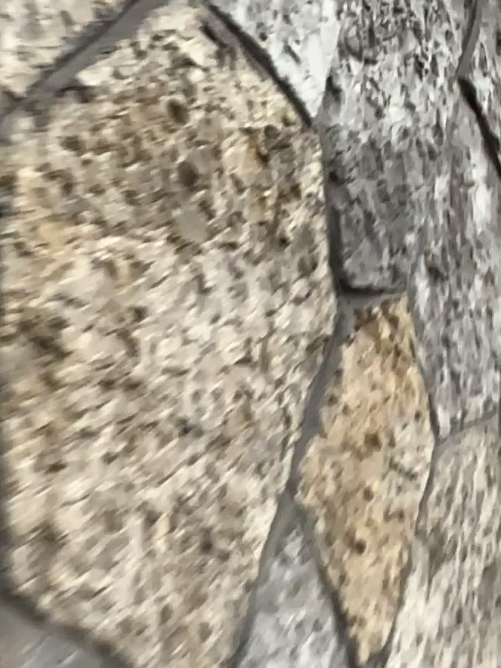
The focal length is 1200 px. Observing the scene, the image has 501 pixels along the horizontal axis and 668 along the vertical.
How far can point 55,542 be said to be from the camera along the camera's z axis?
3.06ft

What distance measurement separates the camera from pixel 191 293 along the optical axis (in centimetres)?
109

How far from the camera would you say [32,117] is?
900 mm

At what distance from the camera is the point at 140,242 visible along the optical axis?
102 cm

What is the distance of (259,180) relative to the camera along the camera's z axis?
119cm

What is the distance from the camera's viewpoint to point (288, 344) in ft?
4.07

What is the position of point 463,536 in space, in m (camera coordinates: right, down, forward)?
(0.29, 0.28, 1.67)

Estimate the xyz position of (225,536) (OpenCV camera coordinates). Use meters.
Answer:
(-0.02, 0.19, 1.15)

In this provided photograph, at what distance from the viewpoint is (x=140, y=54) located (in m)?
1.02

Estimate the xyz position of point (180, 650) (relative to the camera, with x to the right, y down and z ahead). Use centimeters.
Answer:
(-6, 29, 109)

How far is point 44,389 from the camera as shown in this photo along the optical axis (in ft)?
3.02

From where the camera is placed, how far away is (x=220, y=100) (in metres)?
1.12
